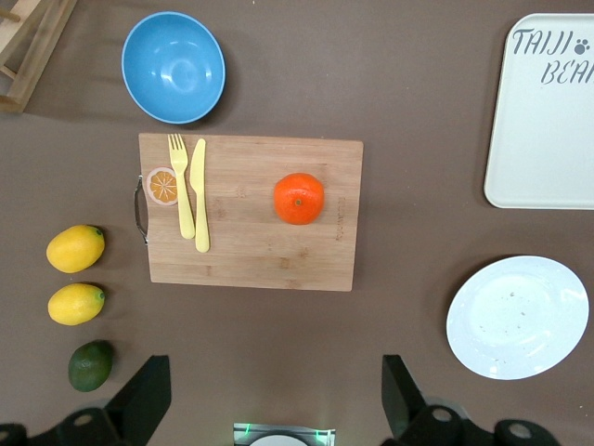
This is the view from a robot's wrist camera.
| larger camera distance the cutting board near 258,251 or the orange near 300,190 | the cutting board |
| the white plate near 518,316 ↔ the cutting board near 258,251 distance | 447mm |
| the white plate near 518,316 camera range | 599mm |
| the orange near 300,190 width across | 67mm |
